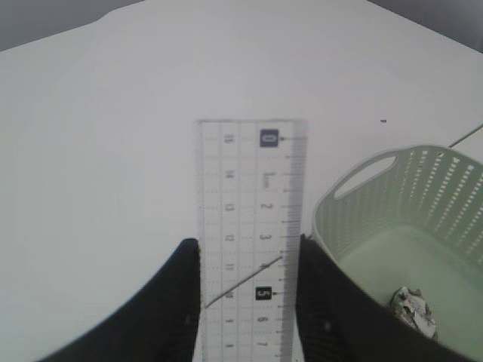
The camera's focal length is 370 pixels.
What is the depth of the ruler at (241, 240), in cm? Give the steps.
Actual size ≈ 3.1 cm
Endpoints: (200, 241), (298, 240)
Apparent size = √((298 - 200)² + (241 - 240)²) = 98 px
Depth = focal length · actual size / apparent size = 370 · 3.1 / 98 = 11.7 cm
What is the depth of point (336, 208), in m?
0.295
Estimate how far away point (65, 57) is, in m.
0.601
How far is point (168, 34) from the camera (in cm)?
63.6
